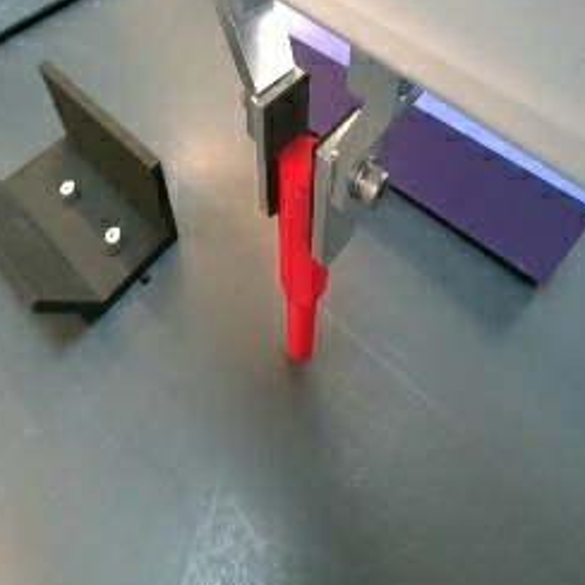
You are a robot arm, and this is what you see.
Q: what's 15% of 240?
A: 15% of 240 is 36.
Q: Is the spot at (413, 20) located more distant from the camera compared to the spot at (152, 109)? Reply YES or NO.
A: NO
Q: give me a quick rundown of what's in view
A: A metal two-jaw gripper is holding a red part upright. A black angled bracket sits off to the left, and a long purple piece lies behind the gripper on the right.
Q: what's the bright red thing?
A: A peg
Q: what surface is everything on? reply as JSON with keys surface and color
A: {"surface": "smooth flat tabletop", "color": "grey"}
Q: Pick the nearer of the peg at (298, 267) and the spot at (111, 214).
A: the peg at (298, 267)
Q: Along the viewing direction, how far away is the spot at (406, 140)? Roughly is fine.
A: 24 cm
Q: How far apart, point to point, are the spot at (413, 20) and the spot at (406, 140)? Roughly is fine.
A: 18 cm
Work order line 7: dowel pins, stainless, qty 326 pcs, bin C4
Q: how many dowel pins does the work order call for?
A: 326 pcs
